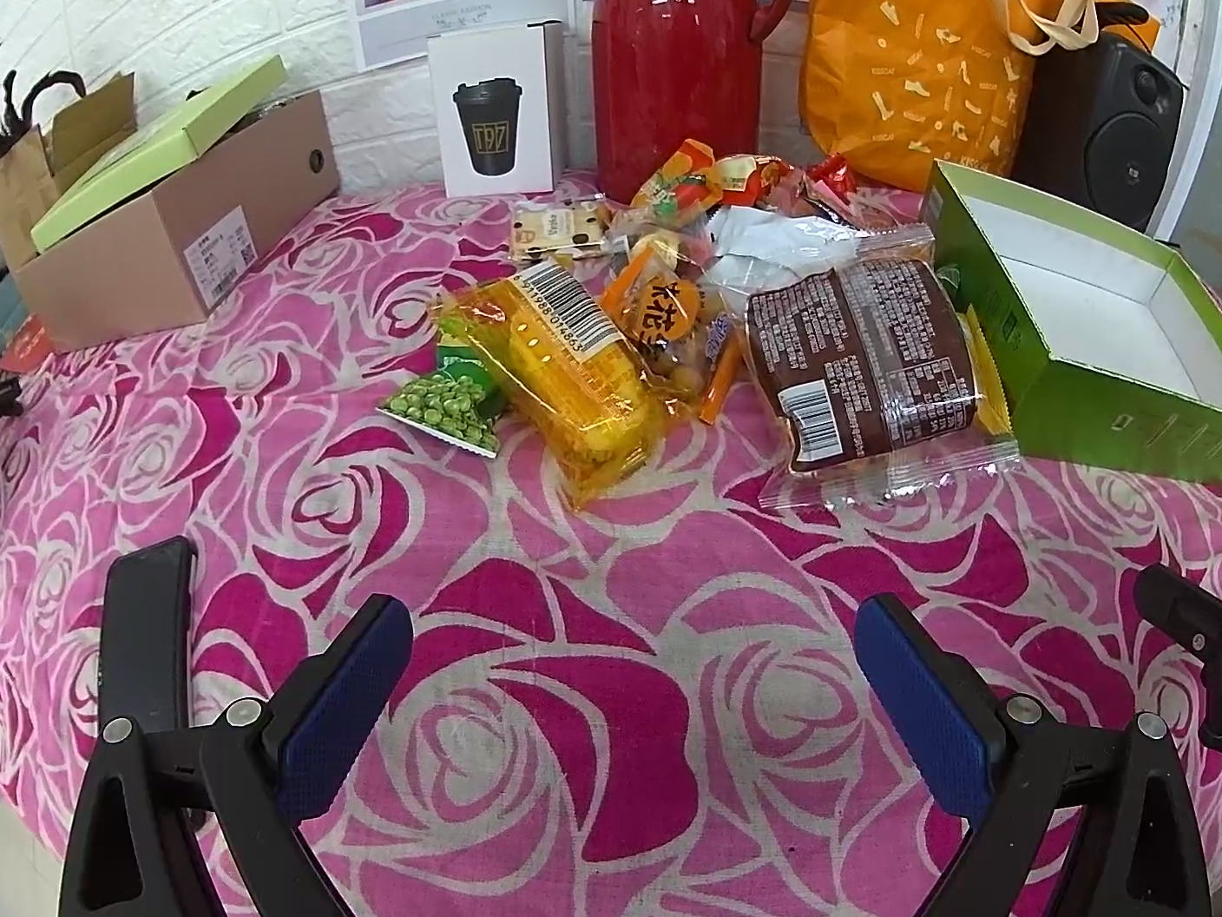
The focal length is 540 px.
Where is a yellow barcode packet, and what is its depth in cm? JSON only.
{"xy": [561, 362], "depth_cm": 20.4}
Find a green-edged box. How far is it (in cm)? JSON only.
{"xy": [1082, 351], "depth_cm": 27.6}
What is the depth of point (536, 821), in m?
0.133
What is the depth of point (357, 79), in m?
0.392
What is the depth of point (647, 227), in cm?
27.6
